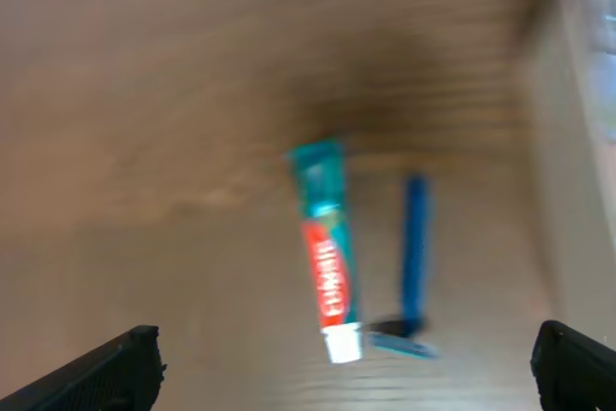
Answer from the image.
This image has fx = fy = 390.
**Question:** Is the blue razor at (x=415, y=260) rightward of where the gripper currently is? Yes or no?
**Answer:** yes

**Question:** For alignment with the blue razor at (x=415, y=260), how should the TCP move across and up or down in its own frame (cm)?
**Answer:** The in-plane displacement from the gripper axis to the blue razor at (x=415, y=260) amounts to 5.1 cm to the right and 7.3 cm down.

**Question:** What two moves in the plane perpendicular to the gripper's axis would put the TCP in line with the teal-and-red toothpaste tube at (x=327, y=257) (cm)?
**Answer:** It's 0.7 cm to the left and 6.5 cm down in the gripper's frame.

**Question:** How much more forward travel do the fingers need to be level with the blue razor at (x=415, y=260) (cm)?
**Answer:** Around 14.6 cm to go.

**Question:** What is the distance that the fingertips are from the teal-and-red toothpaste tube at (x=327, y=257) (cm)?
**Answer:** approx 15.2 cm

